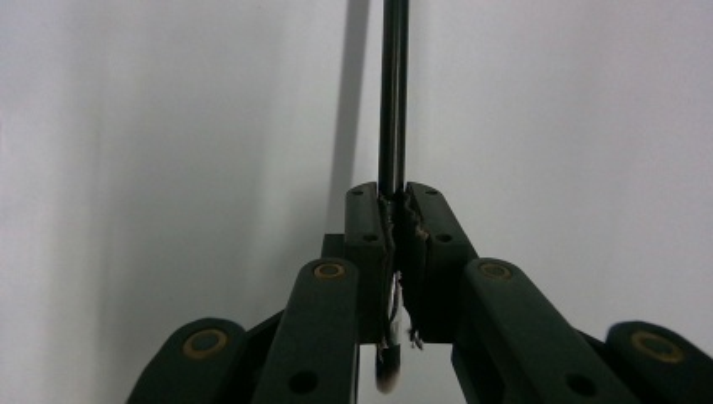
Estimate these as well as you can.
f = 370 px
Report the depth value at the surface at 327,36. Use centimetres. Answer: about 13.2 cm
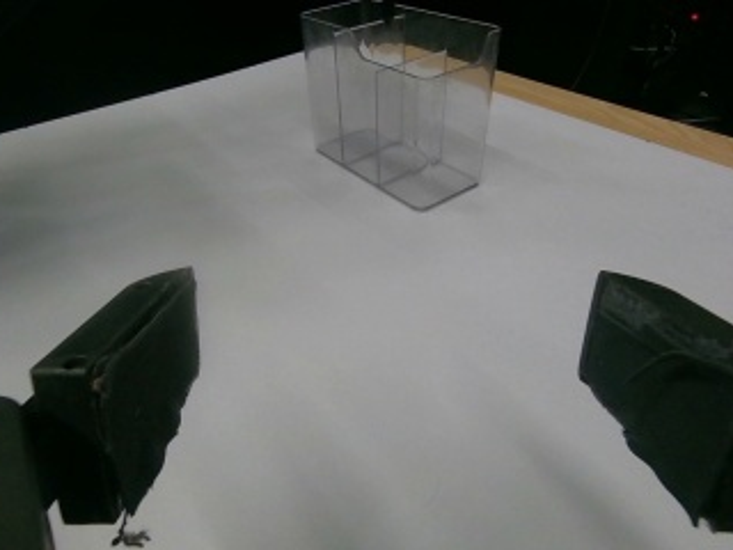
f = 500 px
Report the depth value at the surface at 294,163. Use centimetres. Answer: about 38.1 cm
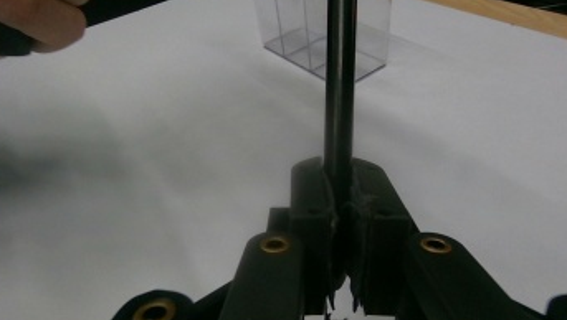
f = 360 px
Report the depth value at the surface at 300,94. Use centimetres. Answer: about 31.4 cm
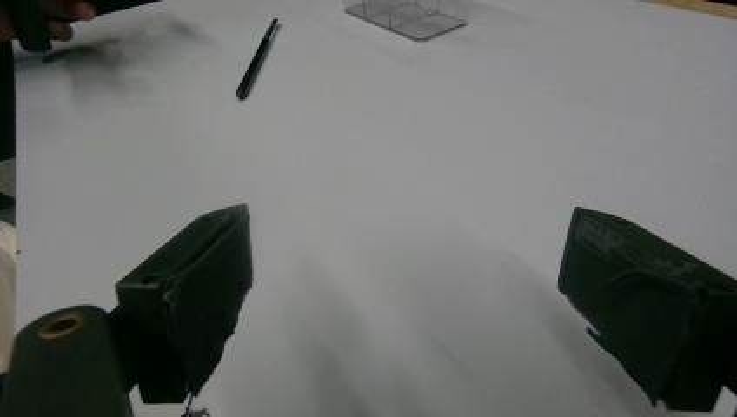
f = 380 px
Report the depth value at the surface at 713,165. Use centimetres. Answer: about 18.8 cm
